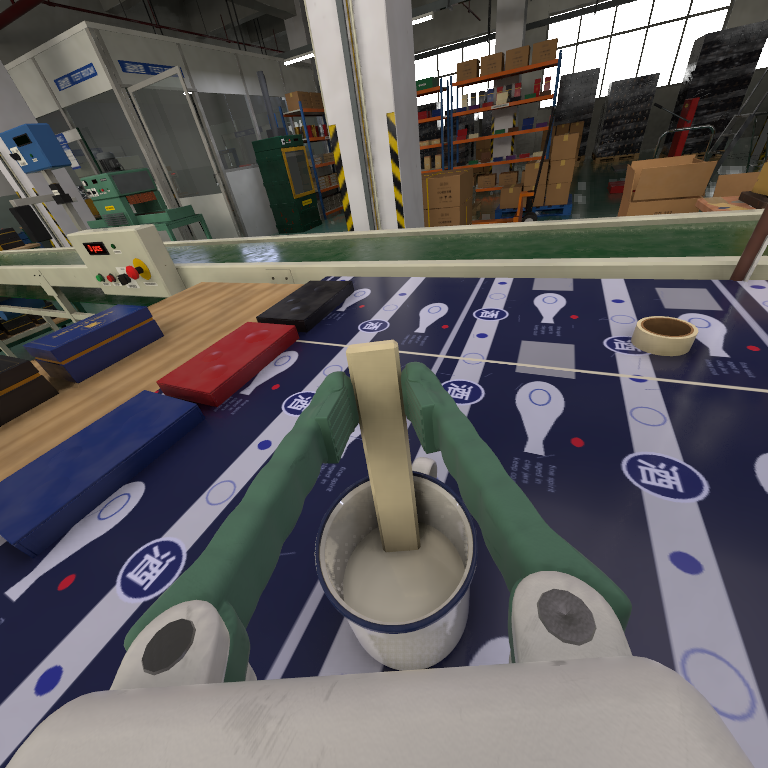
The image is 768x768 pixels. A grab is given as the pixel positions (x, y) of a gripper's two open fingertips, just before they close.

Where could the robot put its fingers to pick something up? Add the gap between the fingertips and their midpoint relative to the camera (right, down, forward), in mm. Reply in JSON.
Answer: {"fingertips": [[623, 333], [703, 348]], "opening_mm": 81, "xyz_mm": [350, -55, 412]}

